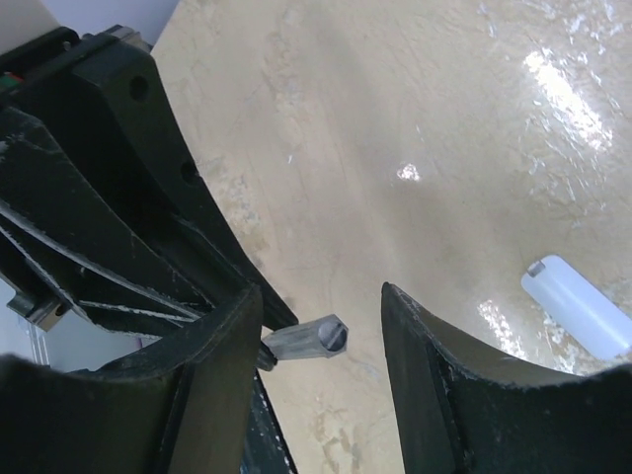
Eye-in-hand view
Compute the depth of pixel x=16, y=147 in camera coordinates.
9 centimetres from the camera.
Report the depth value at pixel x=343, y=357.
32 centimetres from the camera.
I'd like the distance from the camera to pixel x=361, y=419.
Close to 30 centimetres.
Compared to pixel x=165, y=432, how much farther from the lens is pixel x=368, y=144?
24 centimetres, approximately.
